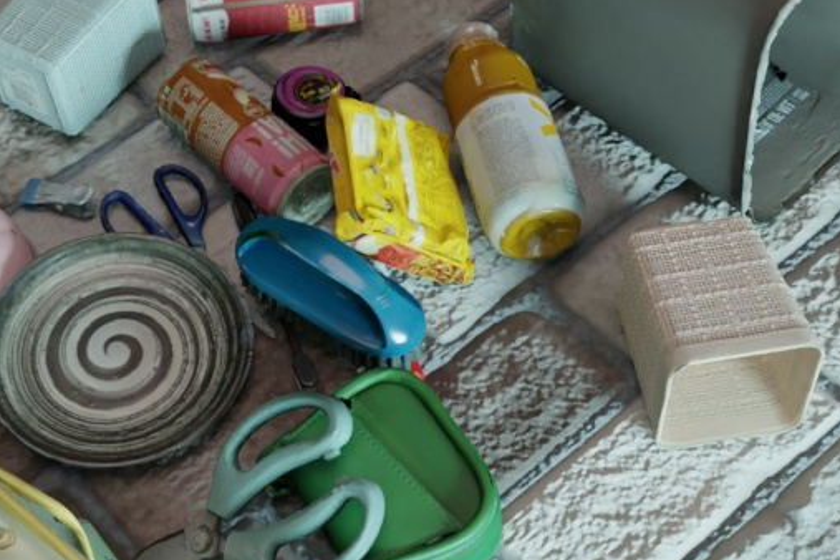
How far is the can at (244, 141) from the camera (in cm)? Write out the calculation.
Edges: (169, 76), (326, 215)
Real span across the line of sight: about 14.8 cm
Span in pixels = sqrt((326 - 169)^2 + (215 - 76)^2) = 210 px
Focal length: about 1520 px
Distance = focal length * real span / span in pixels = 1520 * 14.8 / 210 = 107.1 cm
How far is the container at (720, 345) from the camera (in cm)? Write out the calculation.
Edges: (720, 219), (720, 441)
Real span across the line of sight: about 13.4 cm
Span in pixels = 441 - 219 = 222 px
Distance = focal length * real span / span in pixels = 1520 * 13.4 / 222 = 91.7 cm
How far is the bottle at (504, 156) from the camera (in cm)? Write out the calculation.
Edges: (467, 24), (545, 259)
Real span across the line of sight: about 17.1 cm
Span in pixels = sqrt((545 - 467)^2 + (259 - 24)^2) = 248 px
Distance = focal length * real span / span in pixels = 1520 * 17.1 / 248 = 104.8 cm
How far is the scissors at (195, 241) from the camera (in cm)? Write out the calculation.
Edges: (97, 213), (273, 329)
Real span across the line of sight: about 14.5 cm
Span in pixels = sqrt((273 - 97)^2 + (329 - 213)^2) = 211 px
Distance = focal length * real span / span in pixels = 1520 * 14.5 / 211 = 104.5 cm
